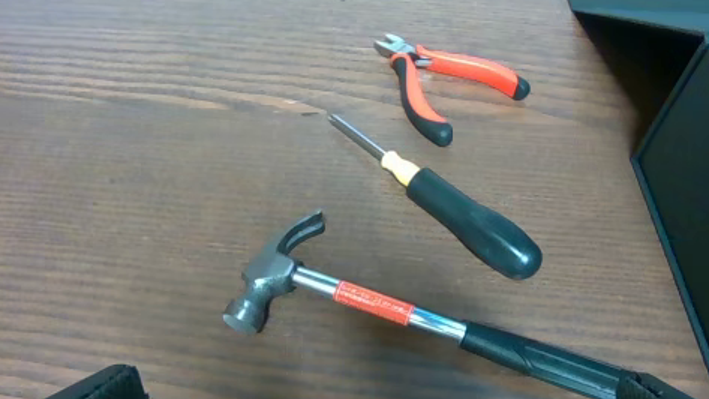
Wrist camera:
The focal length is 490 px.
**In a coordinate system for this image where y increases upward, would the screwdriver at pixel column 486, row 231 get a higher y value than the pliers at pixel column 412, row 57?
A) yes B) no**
B

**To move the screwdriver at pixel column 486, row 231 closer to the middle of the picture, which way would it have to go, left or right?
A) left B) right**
A

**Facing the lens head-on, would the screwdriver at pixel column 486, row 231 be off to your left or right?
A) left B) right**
A

